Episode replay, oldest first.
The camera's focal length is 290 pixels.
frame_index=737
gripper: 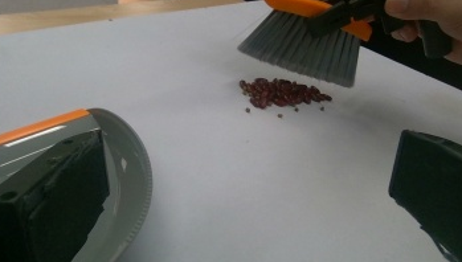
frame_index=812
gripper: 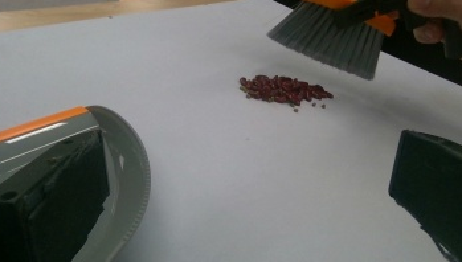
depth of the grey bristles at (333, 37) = 34 centimeters
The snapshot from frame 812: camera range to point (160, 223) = 19 centimeters
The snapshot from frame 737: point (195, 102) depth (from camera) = 30 centimeters
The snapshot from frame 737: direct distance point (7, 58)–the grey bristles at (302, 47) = 31 centimeters
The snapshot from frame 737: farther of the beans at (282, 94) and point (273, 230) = the beans at (282, 94)
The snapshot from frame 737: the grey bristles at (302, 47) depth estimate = 31 centimeters
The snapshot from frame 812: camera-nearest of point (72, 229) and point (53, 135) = point (72, 229)
